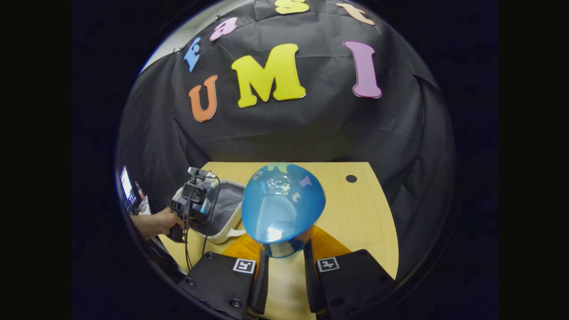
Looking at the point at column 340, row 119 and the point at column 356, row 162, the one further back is the point at column 356, row 162.
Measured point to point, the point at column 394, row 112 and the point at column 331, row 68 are 0.403 m apart.
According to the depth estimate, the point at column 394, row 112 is 0.504 m from the camera.
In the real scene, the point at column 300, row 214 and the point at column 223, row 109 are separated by 0.823 m, point to point.
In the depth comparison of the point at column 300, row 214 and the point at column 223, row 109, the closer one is the point at column 300, row 214.
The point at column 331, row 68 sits 0.435 m from the camera.
